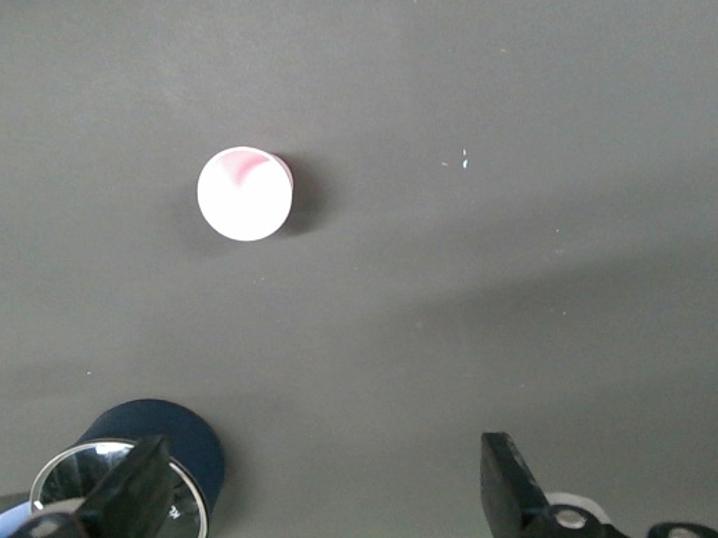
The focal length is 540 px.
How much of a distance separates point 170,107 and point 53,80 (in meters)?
0.109

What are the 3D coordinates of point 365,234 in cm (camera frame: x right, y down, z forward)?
(0.7, -3.3, 51.9)

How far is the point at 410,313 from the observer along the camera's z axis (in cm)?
54.0

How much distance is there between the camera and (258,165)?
0.476 meters

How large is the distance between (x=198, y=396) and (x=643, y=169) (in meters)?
0.498

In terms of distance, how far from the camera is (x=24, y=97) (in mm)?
491

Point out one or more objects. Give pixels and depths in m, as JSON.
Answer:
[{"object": "dark blue pot", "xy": [194, 437], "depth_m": 0.553}]

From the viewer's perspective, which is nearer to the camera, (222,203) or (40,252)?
(222,203)

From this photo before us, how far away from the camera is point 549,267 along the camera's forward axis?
1.715 feet

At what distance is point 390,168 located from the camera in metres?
0.501

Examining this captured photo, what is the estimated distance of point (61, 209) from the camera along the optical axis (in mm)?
519

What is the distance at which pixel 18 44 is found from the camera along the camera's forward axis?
478mm

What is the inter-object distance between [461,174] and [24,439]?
54.9 centimetres

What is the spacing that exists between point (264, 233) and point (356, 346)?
0.174 m

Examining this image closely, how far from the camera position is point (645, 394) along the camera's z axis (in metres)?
0.557

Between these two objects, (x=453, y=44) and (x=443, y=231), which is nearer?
(x=453, y=44)

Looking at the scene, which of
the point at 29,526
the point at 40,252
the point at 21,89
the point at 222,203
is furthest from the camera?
the point at 40,252

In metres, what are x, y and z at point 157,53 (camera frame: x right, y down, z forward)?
(-0.181, -0.193, 0.477)
